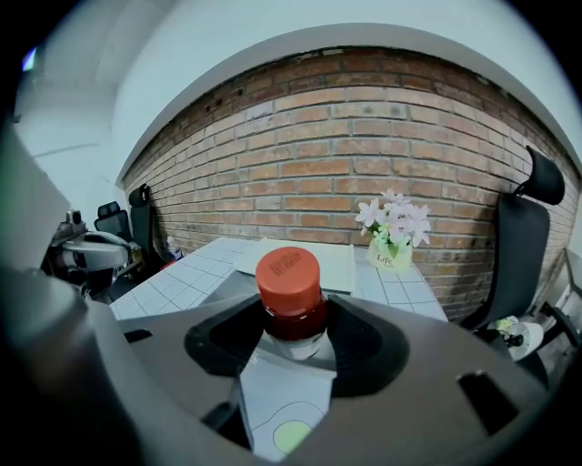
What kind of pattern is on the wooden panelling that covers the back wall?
The wall is brick, not wooden panelling.
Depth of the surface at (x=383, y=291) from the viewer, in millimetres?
259
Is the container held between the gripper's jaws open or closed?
The container is closed.
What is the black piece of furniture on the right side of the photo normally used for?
Sitting on.
